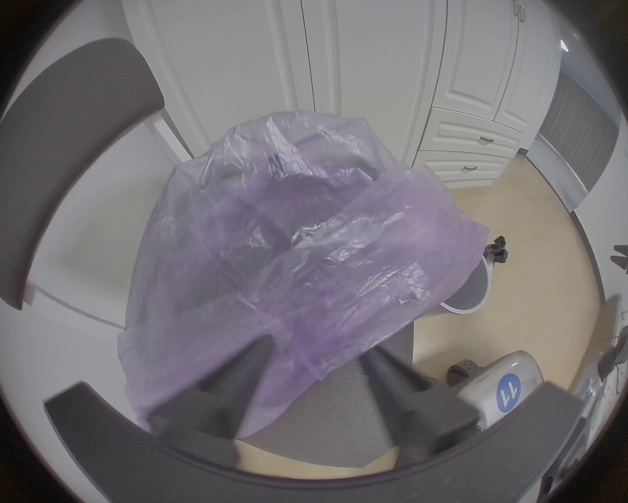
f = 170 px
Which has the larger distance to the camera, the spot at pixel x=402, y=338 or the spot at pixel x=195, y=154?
The spot at pixel x=195, y=154
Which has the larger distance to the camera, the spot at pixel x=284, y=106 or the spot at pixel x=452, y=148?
The spot at pixel x=452, y=148
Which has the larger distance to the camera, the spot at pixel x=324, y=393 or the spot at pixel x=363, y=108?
The spot at pixel x=363, y=108
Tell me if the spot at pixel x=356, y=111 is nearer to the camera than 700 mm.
Yes
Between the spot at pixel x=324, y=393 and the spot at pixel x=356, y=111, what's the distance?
627 mm
